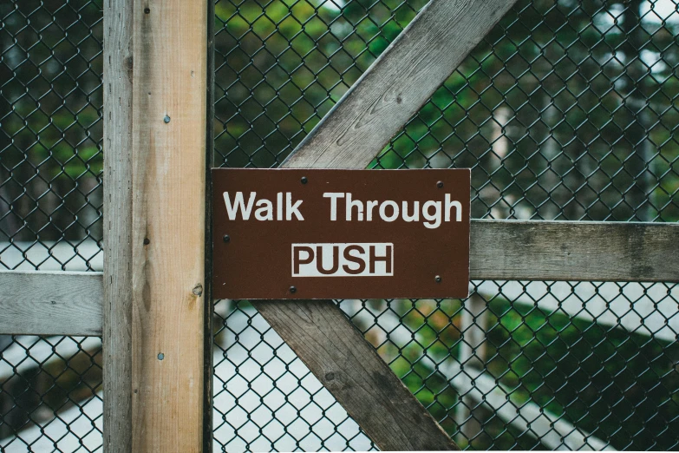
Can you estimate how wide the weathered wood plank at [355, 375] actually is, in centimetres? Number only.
9.0
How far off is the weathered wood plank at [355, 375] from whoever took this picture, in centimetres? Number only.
95.7
